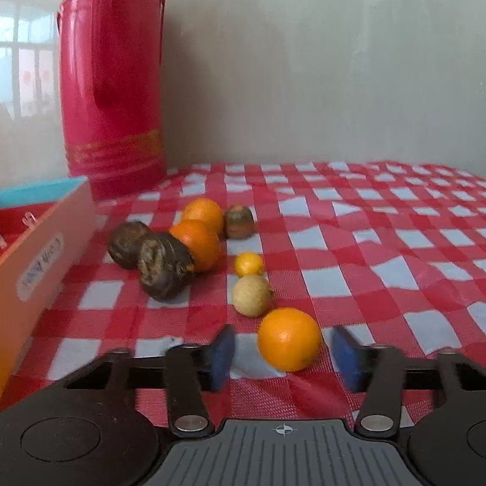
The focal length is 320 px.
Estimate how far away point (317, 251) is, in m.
0.261
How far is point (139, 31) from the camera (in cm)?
27.6
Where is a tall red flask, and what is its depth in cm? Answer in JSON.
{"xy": [109, 21], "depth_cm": 23.8}
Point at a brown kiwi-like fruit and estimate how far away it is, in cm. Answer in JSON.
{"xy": [165, 260], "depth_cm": 18.3}
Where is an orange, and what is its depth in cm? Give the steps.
Location: (290, 336)
Edges: (257, 339), (321, 339)
Span in the image = 321 - 257 = 64 px
Physical span ≈ 3.1 cm
Distance from the camera = focal length · physical span / span in the image = 320 · 3.1 / 64 = 15.5 cm
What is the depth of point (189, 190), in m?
0.362
